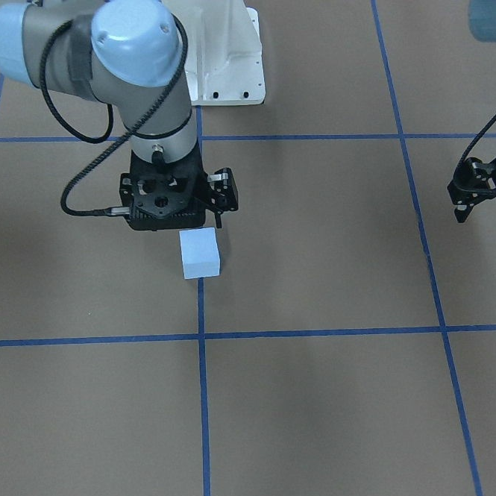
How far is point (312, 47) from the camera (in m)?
1.115
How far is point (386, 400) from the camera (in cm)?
80.8
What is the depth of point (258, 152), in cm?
99.7
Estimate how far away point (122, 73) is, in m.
0.454
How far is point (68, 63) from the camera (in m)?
0.478
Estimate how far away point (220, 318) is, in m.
0.846
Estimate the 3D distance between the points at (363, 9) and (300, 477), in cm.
101.7
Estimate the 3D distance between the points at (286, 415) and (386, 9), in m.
0.949
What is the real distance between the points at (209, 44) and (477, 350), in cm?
72.6
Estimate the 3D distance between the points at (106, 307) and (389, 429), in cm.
48.7
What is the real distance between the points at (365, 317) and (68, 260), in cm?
51.0
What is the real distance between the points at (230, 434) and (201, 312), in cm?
19.9
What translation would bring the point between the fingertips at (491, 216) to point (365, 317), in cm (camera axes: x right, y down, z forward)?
-12.9, 15.0, 16.6
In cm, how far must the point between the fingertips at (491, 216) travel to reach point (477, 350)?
26.0
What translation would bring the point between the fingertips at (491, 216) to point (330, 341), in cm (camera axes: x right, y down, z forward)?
-19.1, 18.9, 14.8
